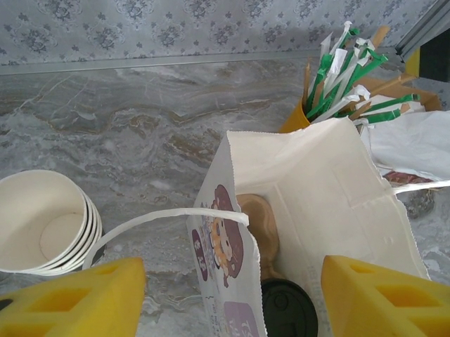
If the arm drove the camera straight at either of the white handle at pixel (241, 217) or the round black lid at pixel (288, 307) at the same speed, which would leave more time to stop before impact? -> the round black lid
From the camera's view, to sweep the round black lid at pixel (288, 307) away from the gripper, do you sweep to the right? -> yes
